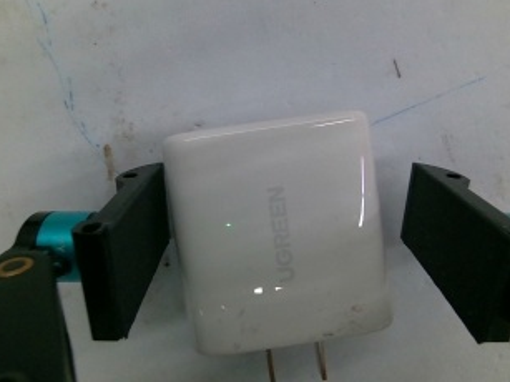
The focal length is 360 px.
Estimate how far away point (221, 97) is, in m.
0.102
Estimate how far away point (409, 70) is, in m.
0.103
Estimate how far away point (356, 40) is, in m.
0.102
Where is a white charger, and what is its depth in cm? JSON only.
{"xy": [279, 236], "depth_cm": 8.5}
